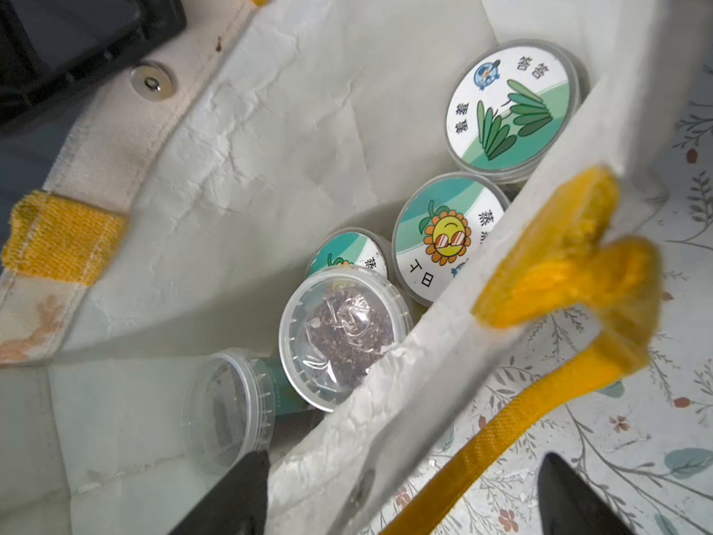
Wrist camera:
From the hand's current position, the canvas bag at <293, 144> is to the left.
Along the tool axis, the canvas bag at <293, 144> sits beyond the tool tip by 16.0 centimetres.
In this camera frame, the fingers aim at the canvas bag at <293, 144> once they move up.
